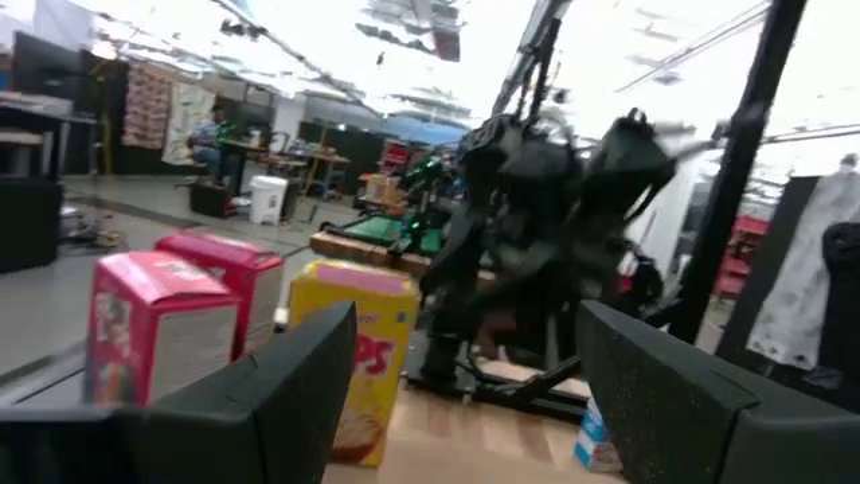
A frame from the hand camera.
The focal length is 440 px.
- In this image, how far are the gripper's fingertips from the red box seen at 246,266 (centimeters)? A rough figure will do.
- ~21 centimeters
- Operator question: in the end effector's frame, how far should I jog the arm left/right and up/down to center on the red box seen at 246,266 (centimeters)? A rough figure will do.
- left 13 centimeters and down 5 centimeters
